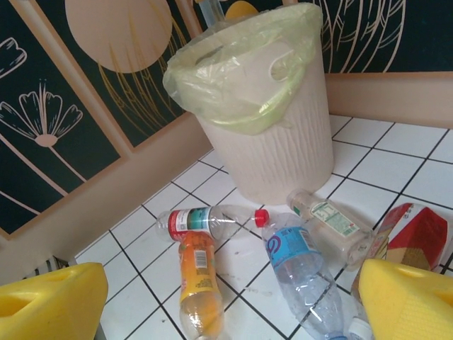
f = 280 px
lateral correction for the pale bottle at <329, 223>: right
the red-wrapped bottle at <410, 237> left/right from fingers: right: 8.5in
axial distance tip to the red-wrapped bottle at <410, 237>: 7.6in
lateral correction for the orange bottle at <199, 277>: left
up/down move to align with the orange bottle at <199, 277> (tool frame): down: 9.9in
sideways move to the blue-label bottle at <297, 263>: right: 3.5in
TCP lateral offset to the pale yellow bag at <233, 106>: right: 0.3in
gap fingertips the red-label bottle at <209, 222>: 16.4in
